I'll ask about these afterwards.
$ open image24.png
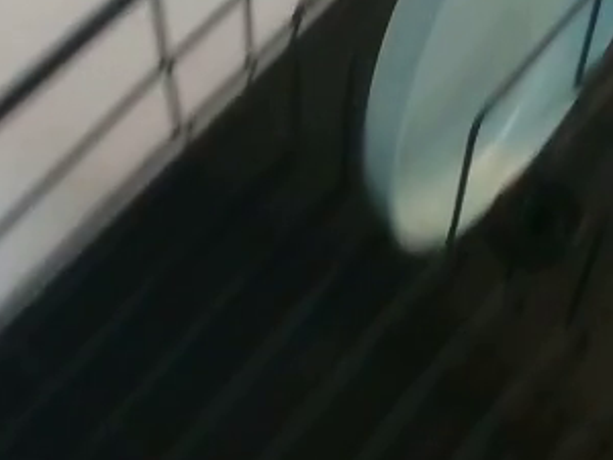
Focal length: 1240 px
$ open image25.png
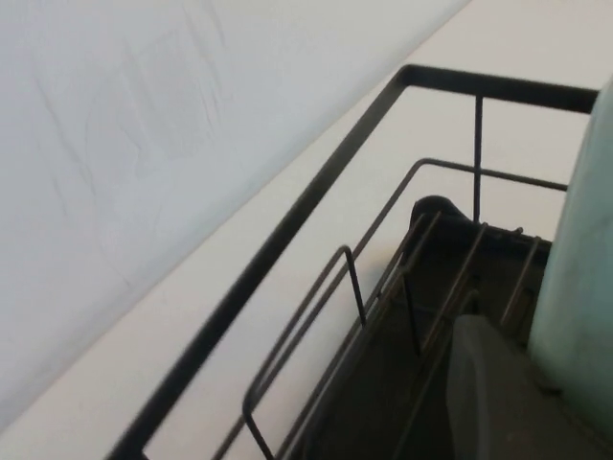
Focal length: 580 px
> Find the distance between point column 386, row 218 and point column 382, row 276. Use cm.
I'd say 7 centimeters.
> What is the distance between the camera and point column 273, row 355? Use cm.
The depth is 40 centimeters.
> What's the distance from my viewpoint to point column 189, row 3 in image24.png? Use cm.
Point column 189, row 3 in image24.png sits about 68 centimeters away.
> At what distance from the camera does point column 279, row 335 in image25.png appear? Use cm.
Around 43 centimeters.
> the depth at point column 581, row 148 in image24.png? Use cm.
I'd say 56 centimeters.
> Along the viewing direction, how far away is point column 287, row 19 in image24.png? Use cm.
Roughly 65 centimeters.
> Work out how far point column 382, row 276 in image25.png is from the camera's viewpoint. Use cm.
The camera is 42 centimeters from point column 382, row 276 in image25.png.
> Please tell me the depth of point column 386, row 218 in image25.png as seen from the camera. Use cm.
Estimated at 47 centimeters.
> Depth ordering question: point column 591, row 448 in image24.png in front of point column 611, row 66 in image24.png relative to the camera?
Yes.
